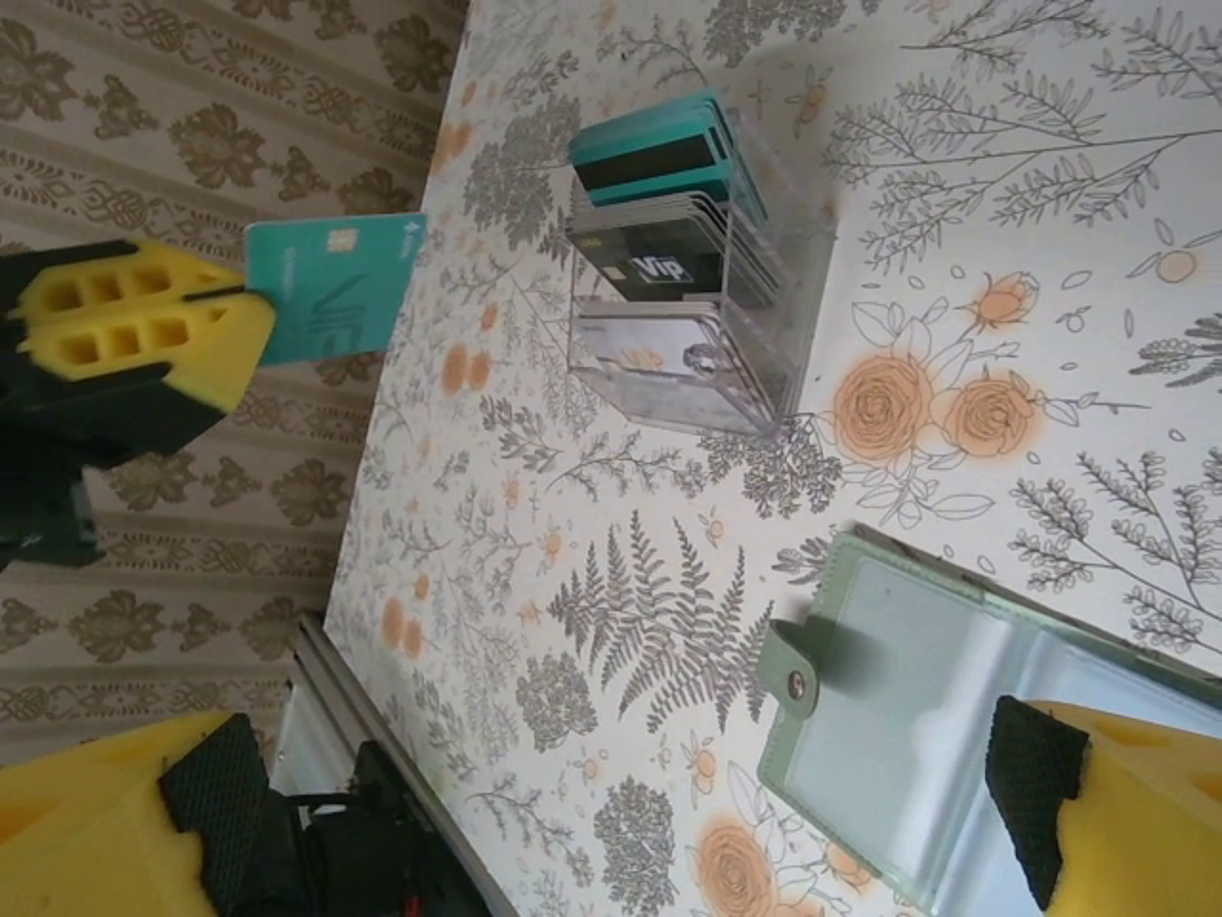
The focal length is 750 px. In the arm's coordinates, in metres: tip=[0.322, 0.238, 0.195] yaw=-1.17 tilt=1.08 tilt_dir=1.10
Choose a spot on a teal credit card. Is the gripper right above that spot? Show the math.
Teal credit card: pixel (333, 276)
Where the gripper would land: (1127, 702)
Offset right in the picture ≈ -0.150 m
Offset up in the picture ≈ 0.140 m
Picture right, in the arm's axes = (cos(yaw), sin(yaw)) = (cos(-1.17), sin(-1.17)) = (0.390, -0.921)
Picture up, in the arm's axes = (-sin(yaw), cos(yaw)) = (0.921, 0.390)
Move = offset right * picture right + offset up * picture up = -0.150 * (0.390, -0.921) + 0.140 * (0.921, 0.390) = (0.070, 0.193) m
Goal = tip + move = (0.322, 0.238) + (0.070, 0.193) = (0.392, 0.431) m
Length of the move = sqrt(0.070^2 + 0.193^2) = 0.205 m
Lined up (within 0.02 m)? 0.205 >= 0.02, so no
